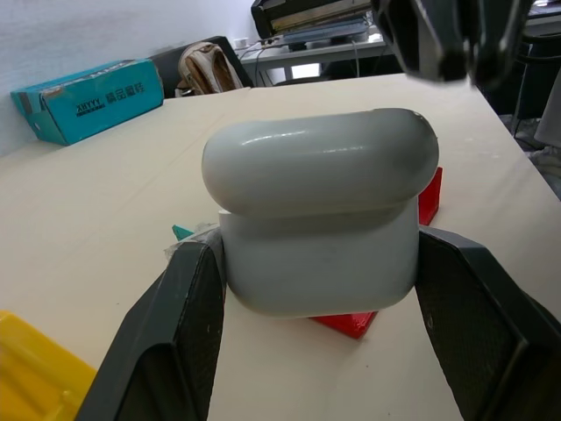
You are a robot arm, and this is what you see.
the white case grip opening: 0.05 m
